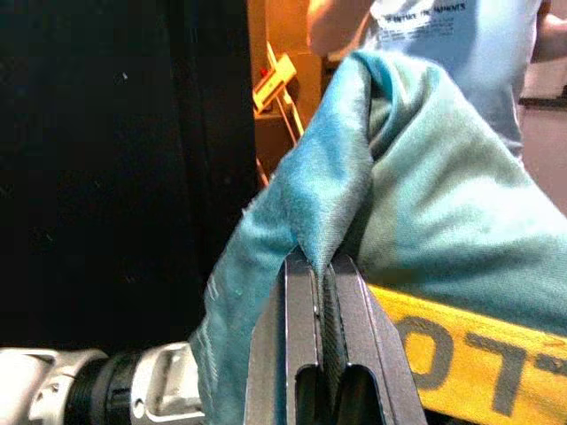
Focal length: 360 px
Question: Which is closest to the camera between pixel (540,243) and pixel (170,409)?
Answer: Pixel (540,243).

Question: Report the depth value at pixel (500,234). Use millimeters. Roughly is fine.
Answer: 113 millimeters.

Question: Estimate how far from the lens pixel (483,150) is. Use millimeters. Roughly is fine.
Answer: 122 millimeters.

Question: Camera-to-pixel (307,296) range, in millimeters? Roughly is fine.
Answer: 82 millimeters.

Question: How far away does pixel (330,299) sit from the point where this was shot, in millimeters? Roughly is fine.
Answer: 84 millimeters.

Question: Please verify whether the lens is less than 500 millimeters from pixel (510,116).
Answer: Nope.

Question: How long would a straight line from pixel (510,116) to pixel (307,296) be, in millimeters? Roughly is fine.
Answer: 785 millimeters.

